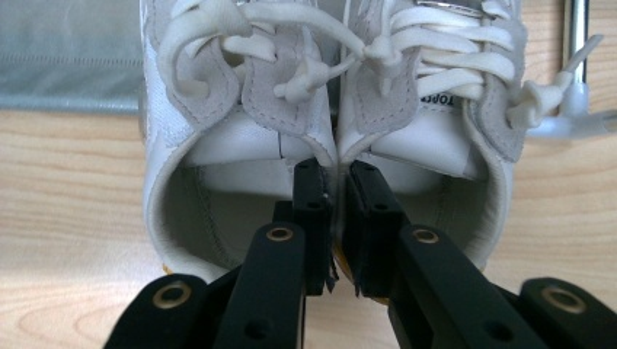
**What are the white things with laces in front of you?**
They are a pair of white lace-up shoes.

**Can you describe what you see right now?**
I see my black gripper fingers at the heel openings of a pair of white lace-up shoes, which sit side by side on a light wood-grain surface with a grey item at the upper left and a metal and whitish object at the upper right.

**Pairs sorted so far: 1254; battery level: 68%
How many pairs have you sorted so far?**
1254 pairs

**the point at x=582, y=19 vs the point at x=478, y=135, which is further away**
The point at x=582, y=19, I'd say.

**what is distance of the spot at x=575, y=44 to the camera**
Maybe 16.7 cm.

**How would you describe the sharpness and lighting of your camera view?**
Slightly soft, with fairly even lighting.

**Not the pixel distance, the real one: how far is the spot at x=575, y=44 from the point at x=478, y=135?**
13.1 cm or so.

